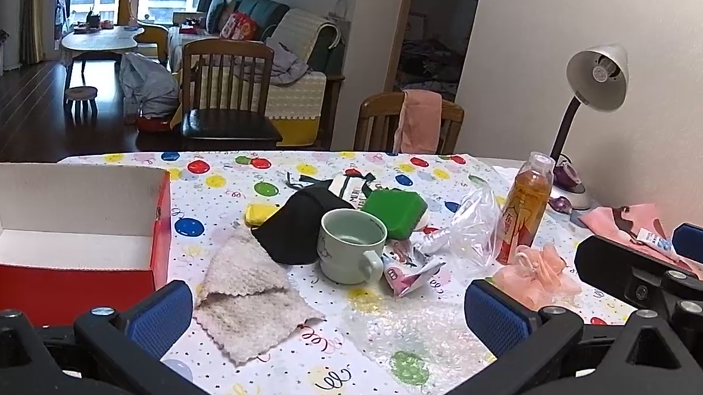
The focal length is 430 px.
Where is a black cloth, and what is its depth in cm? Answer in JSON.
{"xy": [287, 235], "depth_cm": 55.3}
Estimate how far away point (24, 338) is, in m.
0.068
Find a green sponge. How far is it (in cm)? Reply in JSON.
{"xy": [397, 207], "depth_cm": 59.9}
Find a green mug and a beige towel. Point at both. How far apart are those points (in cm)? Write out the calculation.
Green mug: at (360, 259), depth ≈ 51.3 cm
Beige towel: at (249, 307), depth ≈ 46.9 cm
Difference in the image plane ≈ 13.8 cm
Depth difference = 51.3 - 46.9 = 4.4 cm
Straight-line distance = sqrt(difference in the image plane^2 + depth difference^2) = sqrt(13.8^2 + 4.4^2) = 14.5 cm
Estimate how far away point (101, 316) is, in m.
0.088
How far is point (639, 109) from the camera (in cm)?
86.3
